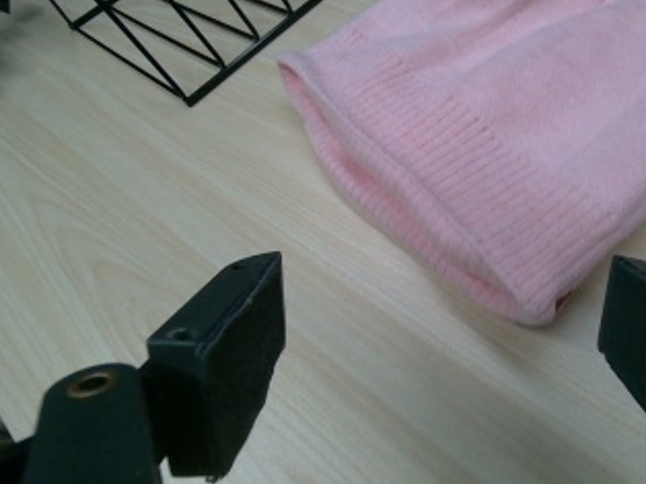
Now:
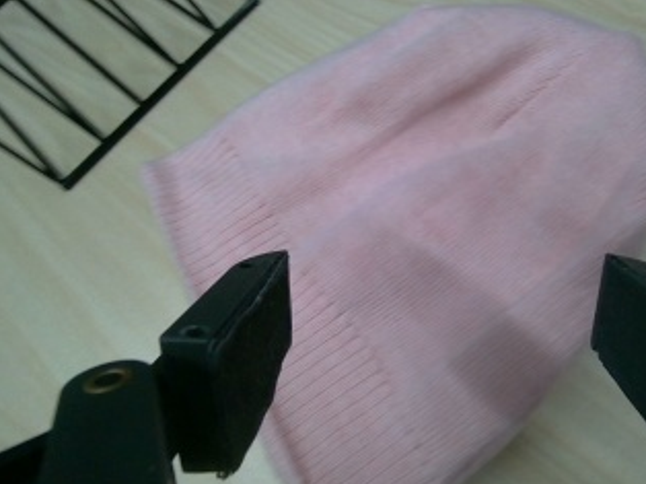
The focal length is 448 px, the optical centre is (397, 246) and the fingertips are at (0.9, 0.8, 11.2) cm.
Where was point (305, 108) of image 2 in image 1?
[429, 0]
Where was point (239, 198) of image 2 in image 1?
[378, 59]
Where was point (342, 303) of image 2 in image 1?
[486, 120]
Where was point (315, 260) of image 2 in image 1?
[459, 87]
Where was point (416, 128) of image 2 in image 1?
[531, 6]
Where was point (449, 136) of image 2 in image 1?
[559, 11]
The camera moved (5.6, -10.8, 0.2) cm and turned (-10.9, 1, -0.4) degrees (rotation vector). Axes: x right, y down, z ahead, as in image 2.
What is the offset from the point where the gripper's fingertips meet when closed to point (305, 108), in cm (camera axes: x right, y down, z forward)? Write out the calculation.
Match in image 1: (429, 0)
Lens distortion: small
Without the rotation = (429, 0) rotated by (10.9, -1, 0.4) degrees = (427, -125)
Shift in y = -125 - 108 = -233 px
Pixels from centre = -125 - 246 = -371 px
Depth = (focal length × move down - pixels from centre × move ahead) / shift = (448 × (-10.8) - (-371) × 0.2) / (-233) = (-4838.4 - (-74.2)) / (-233) = -4764.2 / (-233) = 20.4 cm
Right of the camera = (x - centre x) × depth / focal length = (305 - 397) × 20.4 / 448 = -4.2 cm
Down from the camera = (y - centre y) × depth / focal length = (108 - 246) × 20.4 / 448 = -6.3 cm
From the fingertips = (right, down, depth) - fingertips = (-4.2, -6.3, 20.4) - (0.9, 0.8, 11.2) = (-5.1, -7.1, 9.2) cm
Would the fingertips close on that exact spot? no
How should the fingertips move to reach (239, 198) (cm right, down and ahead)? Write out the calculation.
Match in image 1: (378, 59)
Lens distortion: small
Without the rotation = (378, 59) rotated by (10.9, -1, 0.4) degrees = (369, -52)
Shift in y = -52 - 198 = -250 px
Pixels from centre = -52 - 246 = -298 px
Depth = (focal length × move down - pixels from centre × move ahead) / shift = (448 × (-10.8) - (-298) × 0.2) / (-250) = (-4838.4 - (-59.6)) / (-250) = -4778.8 / (-250) = 19.1 cm
Right of the camera = (x - centre x) × depth / focal length = (239 - 397) × 19.1 / 448 = -6.7 cm
Down from the camera = (y - centre y) × depth / focal length = (198 - 246) × 19.1 / 448 = -2.0 cm
From the fingertips = (right, down, depth) - fingertips = (-6.7, -2.0, 19.1) - (0.9, 0.8, 11.2) = (-7.6, -2.8, 7.9) cm
Would the fingertips close on that exact spot? no
